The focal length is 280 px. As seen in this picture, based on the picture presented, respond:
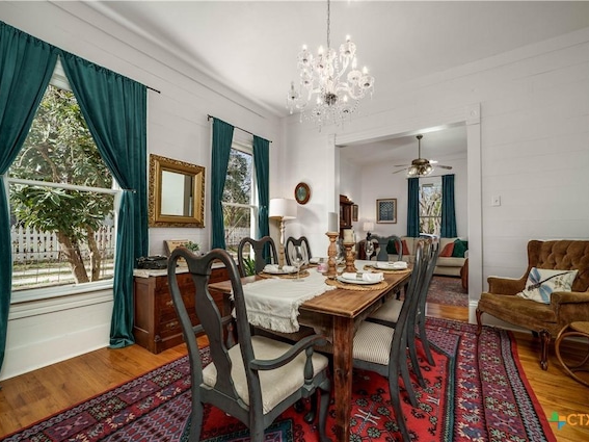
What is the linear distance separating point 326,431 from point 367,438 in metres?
0.21

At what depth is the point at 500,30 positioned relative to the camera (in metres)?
2.78

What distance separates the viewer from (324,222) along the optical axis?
452cm

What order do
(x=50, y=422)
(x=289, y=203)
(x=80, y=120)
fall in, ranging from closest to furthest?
(x=50, y=422) → (x=80, y=120) → (x=289, y=203)

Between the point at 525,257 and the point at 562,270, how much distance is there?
0.57 m

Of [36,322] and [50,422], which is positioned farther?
[36,322]

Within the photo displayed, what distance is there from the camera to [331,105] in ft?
7.96

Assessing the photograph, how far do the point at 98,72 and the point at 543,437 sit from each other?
4146mm

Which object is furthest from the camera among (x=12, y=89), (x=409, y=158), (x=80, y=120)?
(x=409, y=158)

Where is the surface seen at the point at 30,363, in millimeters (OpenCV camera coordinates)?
(-2043, 1107, 2244)

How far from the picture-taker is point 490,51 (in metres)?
3.12

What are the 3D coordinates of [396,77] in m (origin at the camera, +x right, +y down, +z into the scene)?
(1.37, -1.92, 3.67)

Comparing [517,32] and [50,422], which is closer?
[50,422]

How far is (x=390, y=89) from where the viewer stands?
394 cm

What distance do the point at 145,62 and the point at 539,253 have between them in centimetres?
458

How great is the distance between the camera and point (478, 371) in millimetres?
2072

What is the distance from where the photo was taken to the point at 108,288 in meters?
2.73

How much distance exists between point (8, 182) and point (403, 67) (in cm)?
409

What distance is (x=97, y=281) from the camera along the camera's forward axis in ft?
9.02

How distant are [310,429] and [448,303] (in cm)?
333

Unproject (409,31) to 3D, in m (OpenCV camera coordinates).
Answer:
(1.18, -1.93, 2.80)

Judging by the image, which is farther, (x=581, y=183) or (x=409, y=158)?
(x=409, y=158)

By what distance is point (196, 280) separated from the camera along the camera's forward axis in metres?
1.06
